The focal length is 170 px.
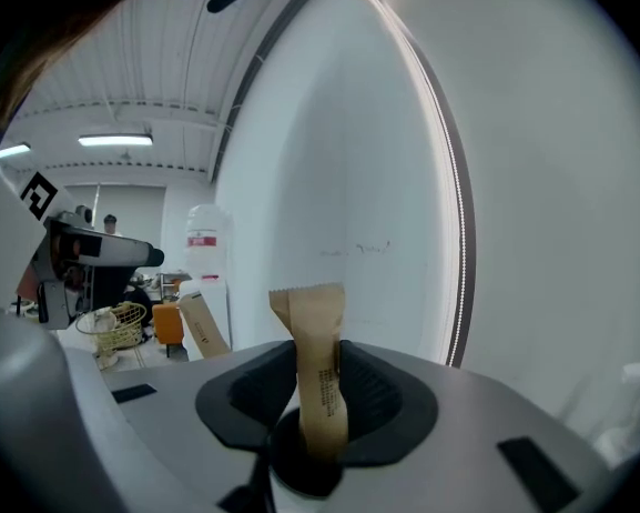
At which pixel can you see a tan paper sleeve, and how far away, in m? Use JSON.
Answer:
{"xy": [317, 354], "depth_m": 0.102}

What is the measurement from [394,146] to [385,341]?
0.756ft

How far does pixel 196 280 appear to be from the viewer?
3.406 feet

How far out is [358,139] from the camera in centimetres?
21.1

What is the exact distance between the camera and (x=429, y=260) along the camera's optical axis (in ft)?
0.474

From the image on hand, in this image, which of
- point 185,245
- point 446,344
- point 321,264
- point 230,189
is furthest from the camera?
point 230,189

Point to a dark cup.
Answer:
[305,465]

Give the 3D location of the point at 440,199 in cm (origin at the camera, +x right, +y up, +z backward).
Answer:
(11.6, 5.5, -13.7)

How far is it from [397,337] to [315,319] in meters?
0.118

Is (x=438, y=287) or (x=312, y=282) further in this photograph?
(x=312, y=282)

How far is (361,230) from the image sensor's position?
21.0 centimetres

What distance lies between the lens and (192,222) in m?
0.990

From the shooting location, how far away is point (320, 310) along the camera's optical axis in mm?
103

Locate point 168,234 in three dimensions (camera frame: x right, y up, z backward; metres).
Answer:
(-3.819, 0.553, -3.298)

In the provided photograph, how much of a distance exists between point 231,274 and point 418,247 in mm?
1075

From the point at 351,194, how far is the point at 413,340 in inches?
7.66

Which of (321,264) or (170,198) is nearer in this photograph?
(321,264)

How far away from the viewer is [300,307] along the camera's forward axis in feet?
0.335

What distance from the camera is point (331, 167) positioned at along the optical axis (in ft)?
0.841
